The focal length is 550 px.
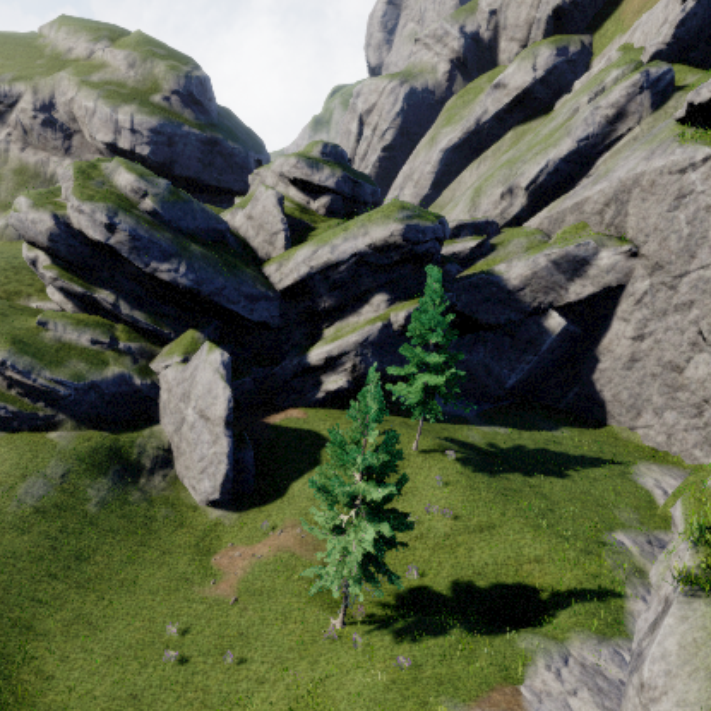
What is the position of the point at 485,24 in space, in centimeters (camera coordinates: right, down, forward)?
(1517, -3970, 7413)

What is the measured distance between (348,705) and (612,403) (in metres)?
31.0

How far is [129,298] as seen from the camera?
36319 mm

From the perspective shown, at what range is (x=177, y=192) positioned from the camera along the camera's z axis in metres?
36.7

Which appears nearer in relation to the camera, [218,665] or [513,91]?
[218,665]

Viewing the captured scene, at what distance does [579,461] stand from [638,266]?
13.9 m

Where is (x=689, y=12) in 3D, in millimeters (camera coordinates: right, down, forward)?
(27663, -28463, 53679)

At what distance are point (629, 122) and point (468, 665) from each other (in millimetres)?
47473

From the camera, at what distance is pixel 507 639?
19354mm

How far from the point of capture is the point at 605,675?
17.8 metres

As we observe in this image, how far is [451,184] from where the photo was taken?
2670 inches

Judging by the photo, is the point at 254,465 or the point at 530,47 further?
the point at 530,47

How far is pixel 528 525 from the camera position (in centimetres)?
2691

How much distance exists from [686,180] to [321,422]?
25787mm

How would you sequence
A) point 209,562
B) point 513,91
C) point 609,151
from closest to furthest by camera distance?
point 209,562 → point 609,151 → point 513,91

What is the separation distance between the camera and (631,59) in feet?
182

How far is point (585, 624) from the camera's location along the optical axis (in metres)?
20.3

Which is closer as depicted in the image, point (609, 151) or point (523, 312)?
point (523, 312)

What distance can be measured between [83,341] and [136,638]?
19866 mm

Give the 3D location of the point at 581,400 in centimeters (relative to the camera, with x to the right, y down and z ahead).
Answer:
(1650, 354, 4286)

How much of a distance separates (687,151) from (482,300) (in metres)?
13.9

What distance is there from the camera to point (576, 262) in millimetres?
39975

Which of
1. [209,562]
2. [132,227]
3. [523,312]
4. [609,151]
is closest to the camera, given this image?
[209,562]
